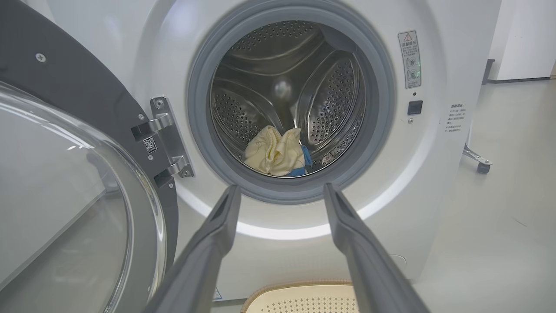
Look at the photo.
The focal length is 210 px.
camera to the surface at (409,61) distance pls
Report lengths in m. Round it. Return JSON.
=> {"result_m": 0.30}
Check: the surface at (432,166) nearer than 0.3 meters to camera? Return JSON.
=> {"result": false}
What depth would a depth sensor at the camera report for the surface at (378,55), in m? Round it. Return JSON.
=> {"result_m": 0.30}
